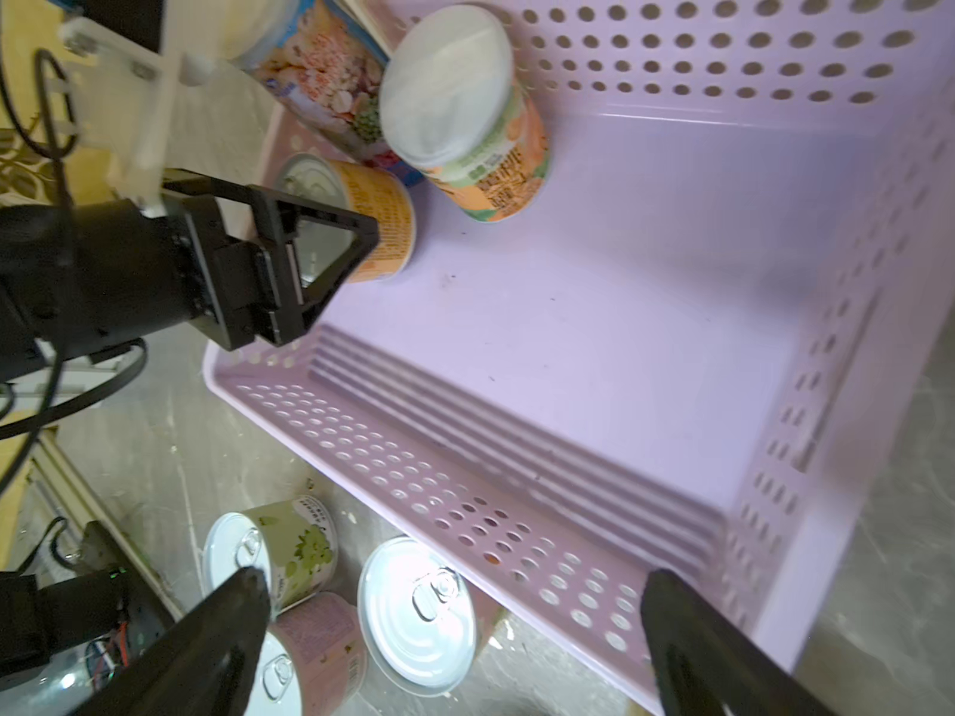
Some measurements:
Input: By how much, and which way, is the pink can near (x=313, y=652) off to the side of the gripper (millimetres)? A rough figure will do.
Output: left 92 mm
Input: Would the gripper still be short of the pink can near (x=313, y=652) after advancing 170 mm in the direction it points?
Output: no
